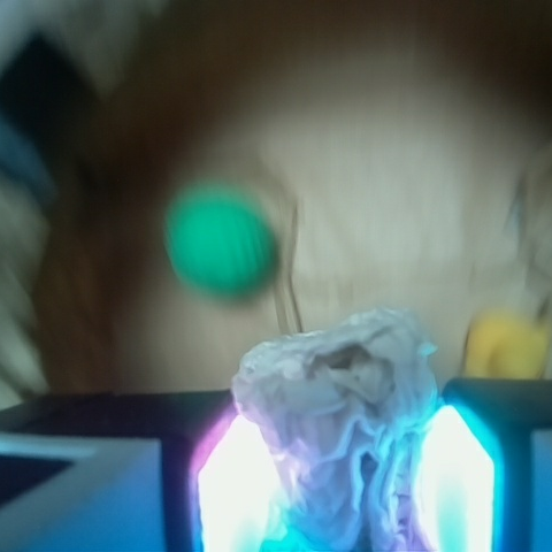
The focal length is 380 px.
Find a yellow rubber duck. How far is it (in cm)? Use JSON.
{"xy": [506, 345], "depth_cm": 13.9}
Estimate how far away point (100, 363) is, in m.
0.17
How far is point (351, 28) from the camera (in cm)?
14.8
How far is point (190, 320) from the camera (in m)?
0.17
